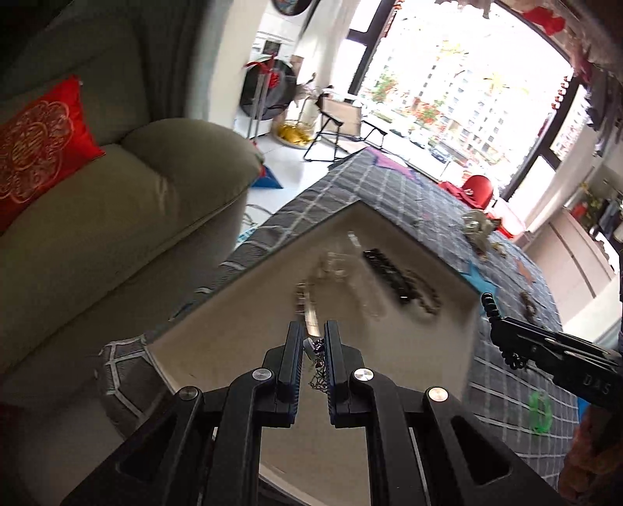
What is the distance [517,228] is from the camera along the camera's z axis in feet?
5.11

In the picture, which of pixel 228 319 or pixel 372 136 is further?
pixel 372 136

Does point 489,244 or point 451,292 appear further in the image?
point 489,244

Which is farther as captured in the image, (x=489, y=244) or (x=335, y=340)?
(x=489, y=244)

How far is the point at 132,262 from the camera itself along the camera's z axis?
34.4cm

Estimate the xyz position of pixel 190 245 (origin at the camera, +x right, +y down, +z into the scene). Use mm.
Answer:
(-267, -46, 472)

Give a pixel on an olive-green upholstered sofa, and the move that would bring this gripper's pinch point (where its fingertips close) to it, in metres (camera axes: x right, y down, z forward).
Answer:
(116, 202), offset (-0.363, -0.151, 0.190)

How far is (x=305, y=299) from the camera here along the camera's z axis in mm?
207

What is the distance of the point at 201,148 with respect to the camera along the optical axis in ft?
1.47

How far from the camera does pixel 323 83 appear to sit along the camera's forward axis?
1627 mm

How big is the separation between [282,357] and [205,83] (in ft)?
2.94

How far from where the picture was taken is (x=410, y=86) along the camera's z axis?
156.5 centimetres

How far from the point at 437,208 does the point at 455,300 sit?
0.973ft

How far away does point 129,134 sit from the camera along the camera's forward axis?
533mm

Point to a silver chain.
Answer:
(317,366)

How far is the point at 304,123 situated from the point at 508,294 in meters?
2.07

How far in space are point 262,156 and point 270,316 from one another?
1.530ft

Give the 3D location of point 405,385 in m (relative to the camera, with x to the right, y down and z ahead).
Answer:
(0.080, 0.105, 0.183)

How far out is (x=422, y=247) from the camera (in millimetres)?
285
